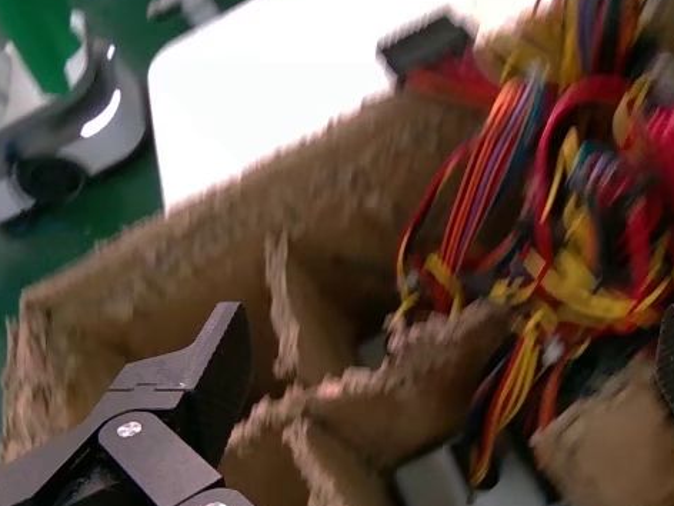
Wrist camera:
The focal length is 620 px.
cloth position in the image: Not visible.
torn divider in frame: True.
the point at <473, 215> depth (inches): 9.7
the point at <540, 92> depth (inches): 9.3
